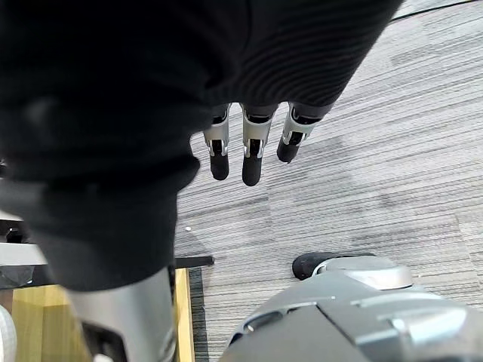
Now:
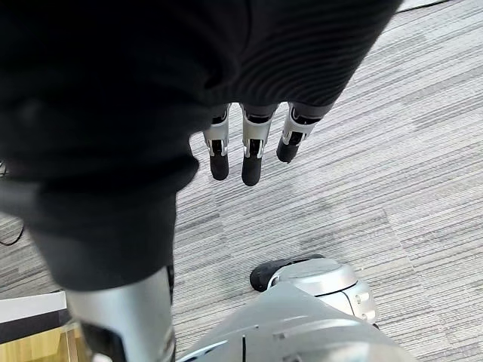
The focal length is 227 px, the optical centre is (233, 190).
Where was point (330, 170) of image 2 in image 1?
[399, 165]
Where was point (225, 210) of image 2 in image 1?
[274, 194]
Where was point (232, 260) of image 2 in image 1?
[275, 244]
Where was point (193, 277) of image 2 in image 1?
[235, 255]
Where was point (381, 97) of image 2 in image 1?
[472, 90]
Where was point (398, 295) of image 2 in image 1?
hidden
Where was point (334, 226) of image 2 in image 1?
[395, 226]
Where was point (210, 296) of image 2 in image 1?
[249, 274]
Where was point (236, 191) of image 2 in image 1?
[289, 176]
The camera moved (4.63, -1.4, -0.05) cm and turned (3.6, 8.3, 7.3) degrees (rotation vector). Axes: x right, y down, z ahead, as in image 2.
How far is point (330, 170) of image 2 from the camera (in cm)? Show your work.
Same point in image 1: (399, 165)
Lens distortion: small
With the camera's turn undone = (399, 165) rotated by (-3.6, -8.3, -7.3) degrees = (349, 164)
Disparity in x = 349 − 330 = 19 px
Pixels from centre = 349 − 233 = 116 px
Depth = (focal length × move right − pixels from centre × move ahead) / disparity = (227 × 4.63 − 116 × (-0.05)) / 19 = (1051.01 − (-5.8)) / 19 = 1056.81 / 19 = 55.6 cm
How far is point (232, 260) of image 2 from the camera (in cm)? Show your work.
Same point in image 1: (275, 244)
Lens distortion: small
With the camera's turn undone = (275, 244) rotated by (-3.6, -8.3, -7.3) degrees = (250, 254)
Disparity in x = 250 − 232 = 18 px
Pixels from centre = 250 − 233 = 17 px
Depth = (focal length × move right − pixels from centre × move ahead) / disparity = (227 × 4.63 − 17 × (-0.05)) / 18 = (1051.01 − (-0.85)) / 18 = 1051.86 / 18 = 58.4 cm
